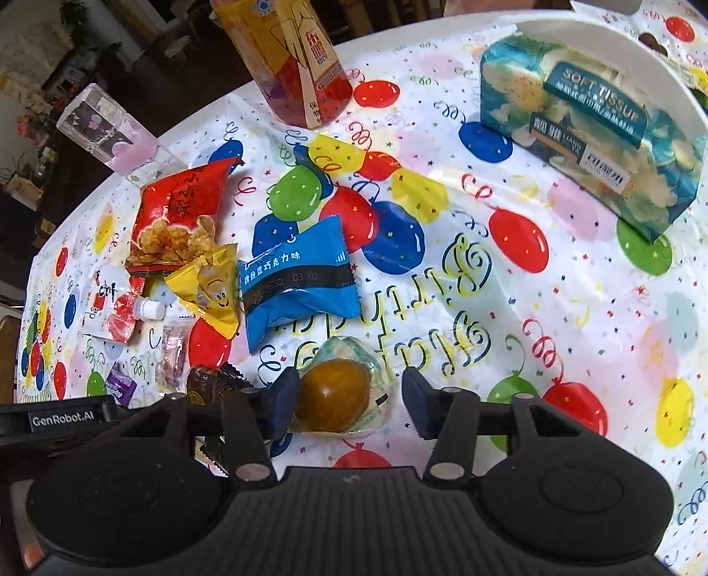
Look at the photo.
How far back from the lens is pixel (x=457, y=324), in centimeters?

18.5 centimeters.

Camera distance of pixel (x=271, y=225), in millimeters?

243 millimeters.

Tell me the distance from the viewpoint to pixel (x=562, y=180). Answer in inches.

7.4 inches.

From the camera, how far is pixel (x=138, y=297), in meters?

0.249 meters.

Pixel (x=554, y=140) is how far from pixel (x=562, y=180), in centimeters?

3.2 centimeters.

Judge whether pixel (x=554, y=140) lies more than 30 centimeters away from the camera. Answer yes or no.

No.

